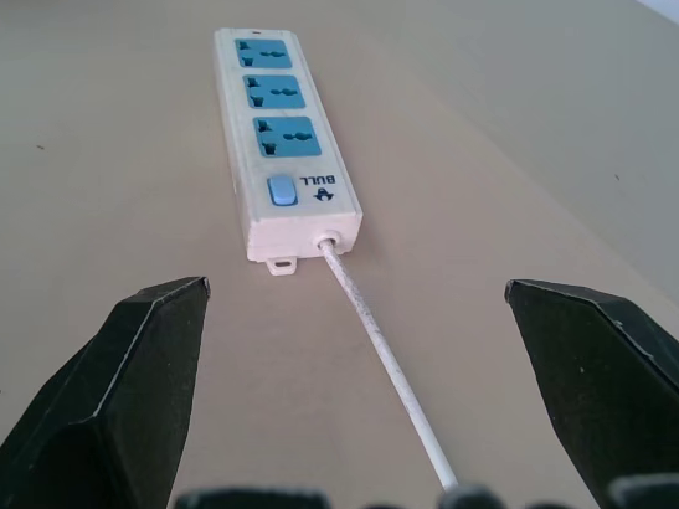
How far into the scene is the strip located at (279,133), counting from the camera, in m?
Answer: 0.268 metres
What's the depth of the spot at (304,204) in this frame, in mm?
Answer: 239 millimetres
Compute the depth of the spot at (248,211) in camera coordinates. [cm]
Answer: 23.1 centimetres
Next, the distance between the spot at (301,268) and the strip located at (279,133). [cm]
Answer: 7.6 centimetres
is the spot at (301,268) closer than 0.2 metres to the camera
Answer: no
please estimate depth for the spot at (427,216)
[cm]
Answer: 31.6 centimetres
